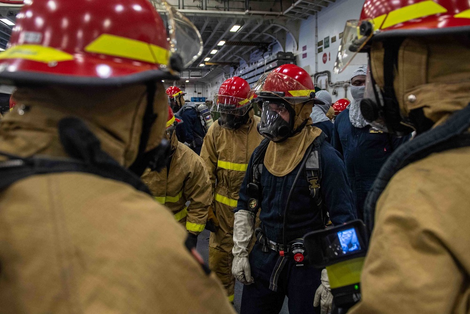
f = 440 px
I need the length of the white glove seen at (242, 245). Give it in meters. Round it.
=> approx. 0.32 meters
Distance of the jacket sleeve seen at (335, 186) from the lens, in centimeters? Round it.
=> approx. 174 centimeters
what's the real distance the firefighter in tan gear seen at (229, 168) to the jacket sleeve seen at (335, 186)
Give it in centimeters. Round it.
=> approx. 98 centimeters
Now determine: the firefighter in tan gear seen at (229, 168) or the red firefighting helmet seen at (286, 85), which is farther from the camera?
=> the firefighter in tan gear
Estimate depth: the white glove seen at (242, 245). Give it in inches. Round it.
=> approx. 77 inches
